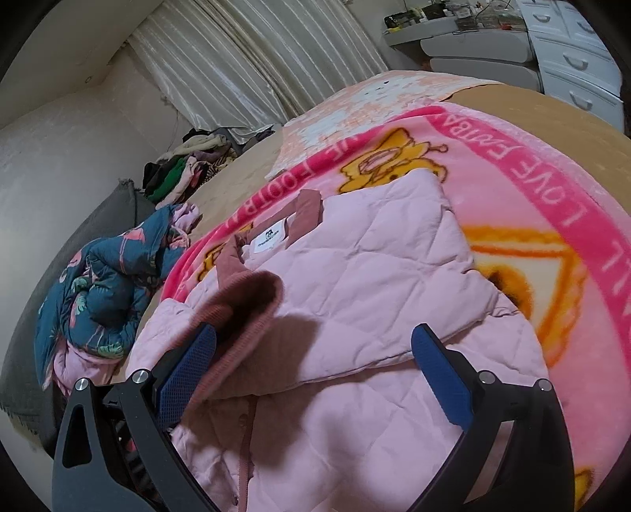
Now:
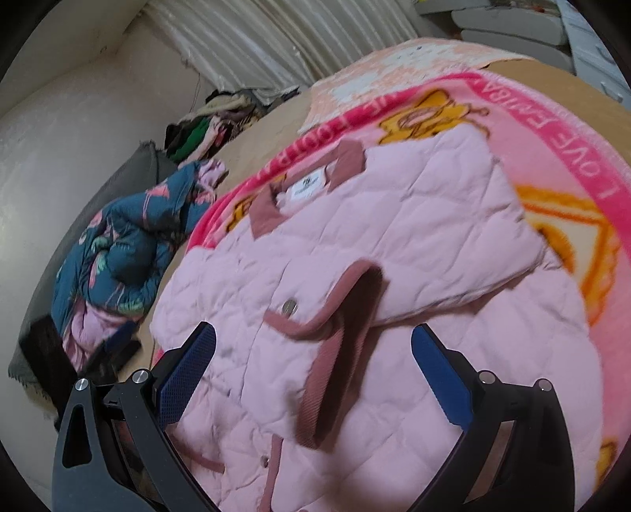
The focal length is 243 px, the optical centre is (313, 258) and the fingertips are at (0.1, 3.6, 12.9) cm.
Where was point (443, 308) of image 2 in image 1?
[385, 366]
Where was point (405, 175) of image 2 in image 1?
[352, 231]
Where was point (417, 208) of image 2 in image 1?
[363, 266]
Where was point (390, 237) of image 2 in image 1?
[335, 297]
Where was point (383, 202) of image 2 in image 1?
[331, 260]
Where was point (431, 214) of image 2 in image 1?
[376, 272]
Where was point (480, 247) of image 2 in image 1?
[423, 303]
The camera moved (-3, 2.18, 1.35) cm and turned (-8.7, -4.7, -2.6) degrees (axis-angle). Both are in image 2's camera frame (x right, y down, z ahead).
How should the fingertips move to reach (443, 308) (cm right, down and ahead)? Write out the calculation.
Match in image 1: (385, 366)
Lens distortion: too large to triangulate
Depth by eye: about 15.9 cm
Right of the camera: about 9.6 cm
Down from the camera: about 3.7 cm
From the fingertips = (right, down, depth) - fingertips = (9.6, 3.7, 15.9) - (0.1, 3.6, 12.9) = (9.5, 0.1, 3.0) cm
Between the fingers? no
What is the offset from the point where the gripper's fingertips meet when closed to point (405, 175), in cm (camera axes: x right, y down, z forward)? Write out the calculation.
Match in image 1: (352, 231)
Lens distortion: too large to triangulate
Depth by eye: about 22.8 cm
Right of the camera: about 9.4 cm
Down from the camera: about -8.6 cm
From the fingertips = (right, down, depth) - fingertips = (9.4, -8.6, 22.8) - (0.1, 3.6, 12.9) = (9.3, -12.2, 9.9) cm
Between the fingers? no
